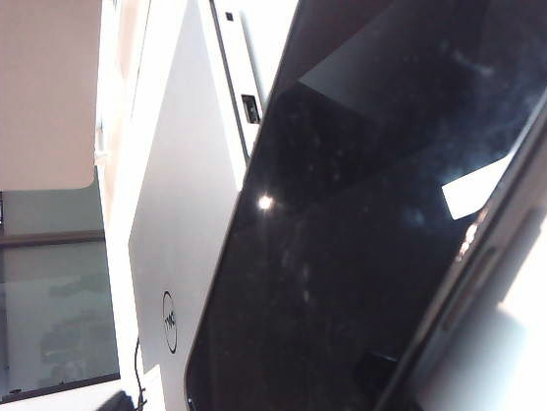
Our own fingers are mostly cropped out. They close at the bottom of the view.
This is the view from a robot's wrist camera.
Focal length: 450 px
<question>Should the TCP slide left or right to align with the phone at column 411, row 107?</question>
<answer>Right</answer>
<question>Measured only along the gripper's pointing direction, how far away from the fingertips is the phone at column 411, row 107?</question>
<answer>2.5 centimeters</answer>
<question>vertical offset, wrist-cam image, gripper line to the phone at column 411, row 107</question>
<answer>Up 5.7 centimeters</answer>
